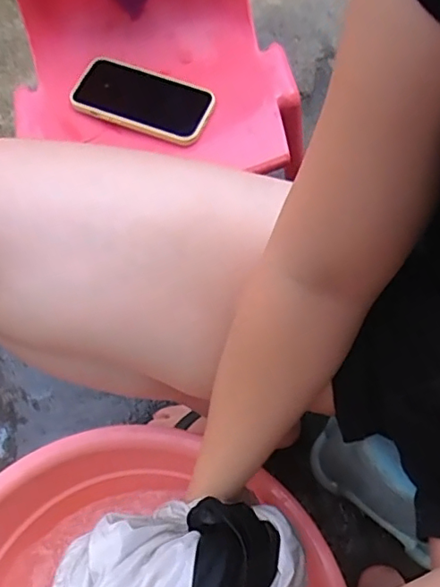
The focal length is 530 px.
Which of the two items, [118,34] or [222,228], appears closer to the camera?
[222,228]

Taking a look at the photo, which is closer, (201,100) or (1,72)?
(201,100)

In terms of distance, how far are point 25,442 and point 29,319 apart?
0.413m

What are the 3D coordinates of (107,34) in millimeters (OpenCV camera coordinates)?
(-128, -295, 641)

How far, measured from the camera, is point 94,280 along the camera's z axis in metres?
0.369

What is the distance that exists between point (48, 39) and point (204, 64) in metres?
0.170

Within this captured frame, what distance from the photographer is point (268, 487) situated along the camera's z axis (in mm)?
534

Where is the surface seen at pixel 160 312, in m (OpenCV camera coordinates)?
(-0.044, 0.015, 0.397)

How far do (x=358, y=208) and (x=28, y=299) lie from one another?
0.225 metres

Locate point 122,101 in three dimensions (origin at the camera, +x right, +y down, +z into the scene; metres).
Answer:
(-0.104, -0.205, 0.598)

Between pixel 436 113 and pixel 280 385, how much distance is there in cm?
20.4

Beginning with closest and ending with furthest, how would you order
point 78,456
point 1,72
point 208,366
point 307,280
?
1. point 307,280
2. point 208,366
3. point 78,456
4. point 1,72

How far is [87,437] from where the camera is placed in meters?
0.575

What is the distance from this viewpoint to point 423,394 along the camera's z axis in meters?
0.353

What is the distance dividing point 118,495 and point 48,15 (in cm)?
55.7

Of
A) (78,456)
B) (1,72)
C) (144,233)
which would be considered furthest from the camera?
(1,72)

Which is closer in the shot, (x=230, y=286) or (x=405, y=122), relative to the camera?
(x=405, y=122)

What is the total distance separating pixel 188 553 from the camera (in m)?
0.359

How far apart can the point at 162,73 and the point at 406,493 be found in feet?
1.685

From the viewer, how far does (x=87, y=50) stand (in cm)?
62.0

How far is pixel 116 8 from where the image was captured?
2.114ft

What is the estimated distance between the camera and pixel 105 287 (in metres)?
0.373

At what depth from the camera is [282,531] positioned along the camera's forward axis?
400mm
